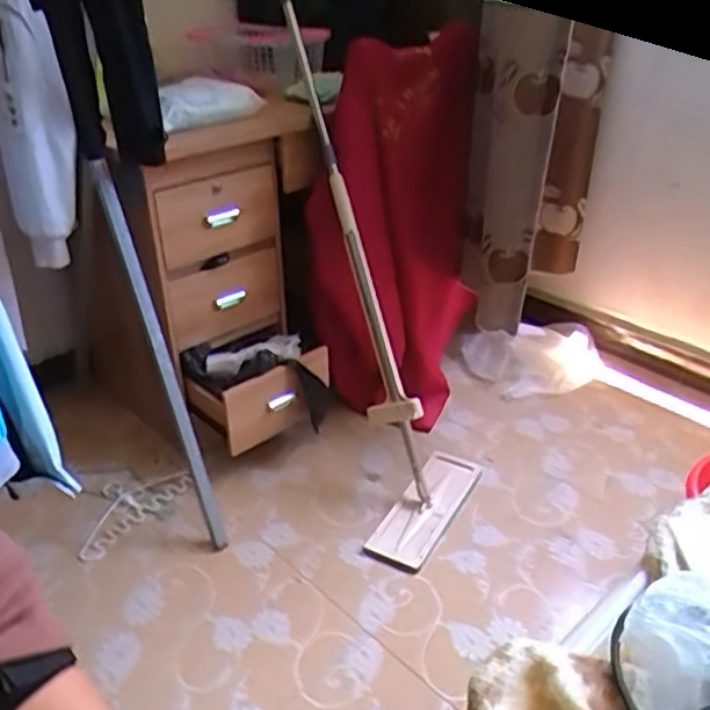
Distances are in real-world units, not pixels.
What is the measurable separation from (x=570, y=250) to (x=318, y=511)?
0.82m

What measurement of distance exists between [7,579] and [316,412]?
3.950ft

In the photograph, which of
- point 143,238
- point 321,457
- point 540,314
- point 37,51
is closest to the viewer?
point 37,51

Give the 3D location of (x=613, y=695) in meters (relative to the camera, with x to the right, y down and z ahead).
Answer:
(0.215, 0.283, 0.601)

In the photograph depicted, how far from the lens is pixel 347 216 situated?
1.41 metres

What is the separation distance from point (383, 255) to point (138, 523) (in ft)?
2.38

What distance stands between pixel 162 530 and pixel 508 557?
0.68 m

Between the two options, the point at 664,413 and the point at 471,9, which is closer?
the point at 471,9

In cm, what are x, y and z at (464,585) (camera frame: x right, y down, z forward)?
(20.0, 42.1, 132.1)

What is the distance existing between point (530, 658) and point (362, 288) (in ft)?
2.90

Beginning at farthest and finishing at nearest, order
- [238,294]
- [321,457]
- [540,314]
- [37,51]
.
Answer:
1. [540,314]
2. [321,457]
3. [238,294]
4. [37,51]

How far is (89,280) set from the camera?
1507mm

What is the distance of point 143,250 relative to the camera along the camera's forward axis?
130.8cm

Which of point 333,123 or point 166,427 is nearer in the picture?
point 333,123

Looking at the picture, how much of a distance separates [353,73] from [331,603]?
3.234 ft

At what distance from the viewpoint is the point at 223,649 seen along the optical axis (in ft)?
4.04

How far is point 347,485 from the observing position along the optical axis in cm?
154.9

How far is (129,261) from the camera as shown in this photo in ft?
4.19

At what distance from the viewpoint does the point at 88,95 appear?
38.41 inches

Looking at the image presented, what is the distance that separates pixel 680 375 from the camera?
1.74 meters

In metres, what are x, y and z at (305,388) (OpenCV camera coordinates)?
(-0.104, 0.070, 1.526)

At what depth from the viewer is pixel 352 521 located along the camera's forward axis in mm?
1490

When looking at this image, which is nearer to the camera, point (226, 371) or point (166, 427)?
point (226, 371)
